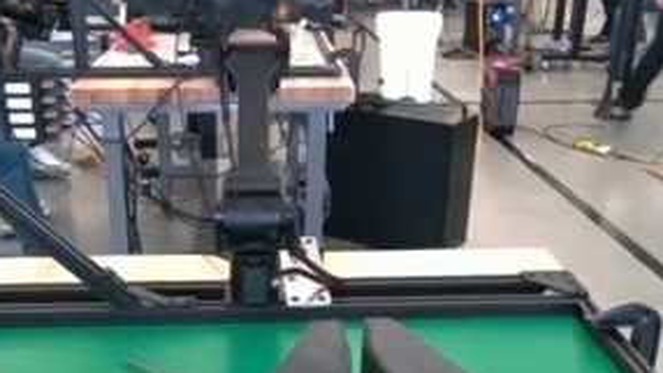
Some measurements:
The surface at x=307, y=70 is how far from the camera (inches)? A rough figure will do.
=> 87in
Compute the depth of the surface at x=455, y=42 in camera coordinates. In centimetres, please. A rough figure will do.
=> 580cm
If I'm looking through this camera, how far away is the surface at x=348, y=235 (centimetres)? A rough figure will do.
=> 300cm
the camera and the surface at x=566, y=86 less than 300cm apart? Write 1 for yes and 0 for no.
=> 0
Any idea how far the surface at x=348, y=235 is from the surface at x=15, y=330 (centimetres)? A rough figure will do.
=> 225cm
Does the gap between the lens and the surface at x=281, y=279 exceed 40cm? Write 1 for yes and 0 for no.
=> 1
